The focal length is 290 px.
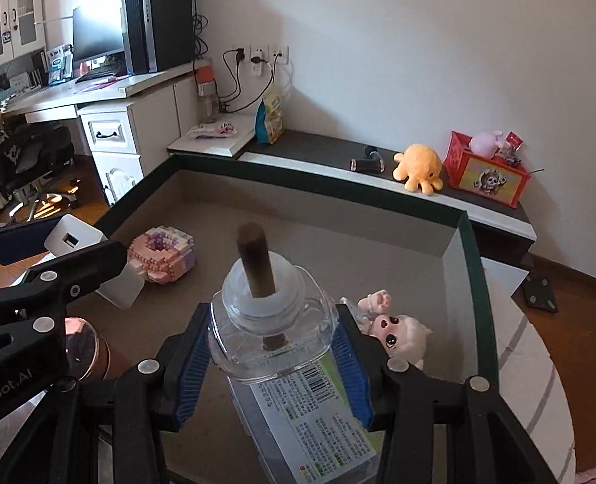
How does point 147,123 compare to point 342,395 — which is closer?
point 342,395

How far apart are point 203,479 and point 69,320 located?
0.116 m

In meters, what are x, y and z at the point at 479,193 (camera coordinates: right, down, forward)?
(0.715, -0.184, 0.968)

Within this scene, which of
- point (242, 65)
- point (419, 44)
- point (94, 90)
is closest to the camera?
point (94, 90)

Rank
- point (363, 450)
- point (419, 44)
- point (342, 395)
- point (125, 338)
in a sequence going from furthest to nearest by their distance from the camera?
point (419, 44) > point (125, 338) > point (342, 395) > point (363, 450)

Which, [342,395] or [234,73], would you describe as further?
[234,73]

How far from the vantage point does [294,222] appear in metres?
0.274

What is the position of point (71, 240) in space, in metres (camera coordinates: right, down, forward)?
(-0.112, 0.000, 0.113)

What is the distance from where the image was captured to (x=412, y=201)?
232 mm

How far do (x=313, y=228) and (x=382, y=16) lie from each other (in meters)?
1.056

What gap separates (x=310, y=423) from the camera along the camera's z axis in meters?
0.120

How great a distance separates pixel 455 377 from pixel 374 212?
150 millimetres

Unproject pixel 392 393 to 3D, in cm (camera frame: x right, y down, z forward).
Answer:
(2.7, 4.2, 7.0)

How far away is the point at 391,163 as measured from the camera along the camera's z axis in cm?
105.0

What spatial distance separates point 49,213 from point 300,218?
6.140ft

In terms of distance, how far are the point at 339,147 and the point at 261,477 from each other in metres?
1.155

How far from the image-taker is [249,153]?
41.55 inches

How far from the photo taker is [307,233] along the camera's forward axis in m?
0.265

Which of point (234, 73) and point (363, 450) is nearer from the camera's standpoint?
point (363, 450)

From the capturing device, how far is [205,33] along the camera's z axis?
3.325ft

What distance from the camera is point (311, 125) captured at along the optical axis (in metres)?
1.215

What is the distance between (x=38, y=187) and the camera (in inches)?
48.10

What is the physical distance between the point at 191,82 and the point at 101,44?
0.628 m
